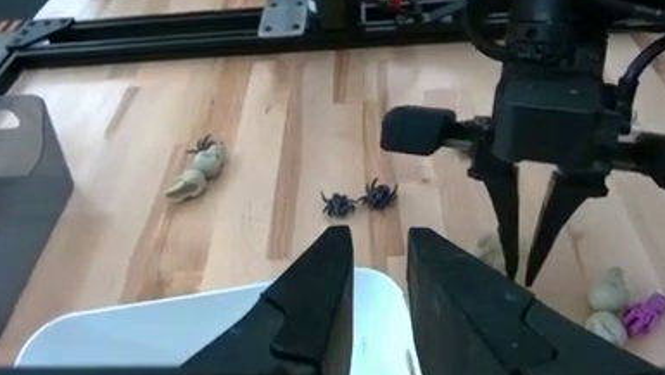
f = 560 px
Which object lies further away from the lens, the surface at (x=208, y=330) or the surface at (x=19, y=284)?
=> the surface at (x=19, y=284)
Measure the straight-line distance from the surface at (x=88, y=78) to the surface at (x=498, y=57). In cm, please.
=> 46.6 cm
Note to self: check how much farther the surface at (x=88, y=78) is from the camera than the surface at (x=275, y=253). In cm, please.
=> 19.0 cm
What's the depth to the surface at (x=306, y=71) in cm?
=> 57.5 cm
